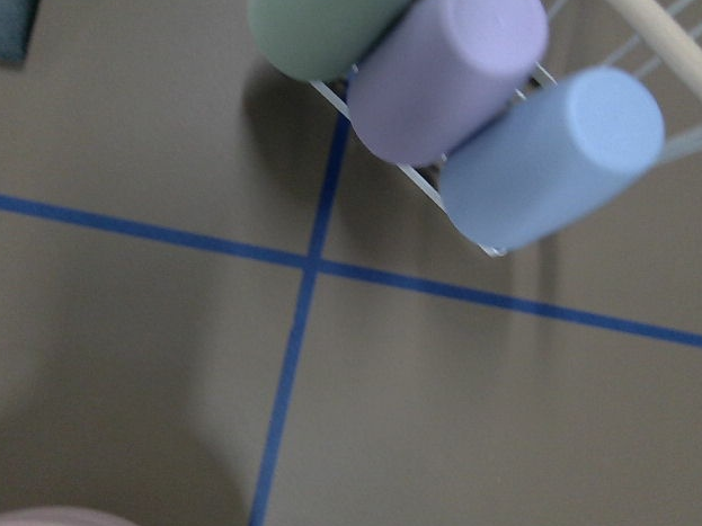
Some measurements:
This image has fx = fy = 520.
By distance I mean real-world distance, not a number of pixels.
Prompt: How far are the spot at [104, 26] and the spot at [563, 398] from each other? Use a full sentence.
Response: From the spot at [104, 26] to the spot at [563, 398] it is 42.0 cm.

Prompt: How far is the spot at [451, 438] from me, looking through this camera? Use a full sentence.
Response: From the viewpoint of this photo, the spot at [451, 438] is 37.3 cm away.

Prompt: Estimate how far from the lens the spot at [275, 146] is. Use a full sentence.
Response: The distance between the lens and the spot at [275, 146] is 36.7 cm.

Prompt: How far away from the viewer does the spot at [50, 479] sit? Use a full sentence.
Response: The camera is separated from the spot at [50, 479] by 33.2 cm.

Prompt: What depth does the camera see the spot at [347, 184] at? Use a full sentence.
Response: The spot at [347, 184] is at a depth of 37.3 cm.

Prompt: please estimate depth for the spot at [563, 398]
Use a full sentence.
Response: The spot at [563, 398] sits 38.7 cm from the camera.

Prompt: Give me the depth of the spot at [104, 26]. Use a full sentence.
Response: Looking through the camera, the spot at [104, 26] is about 35.4 cm away.

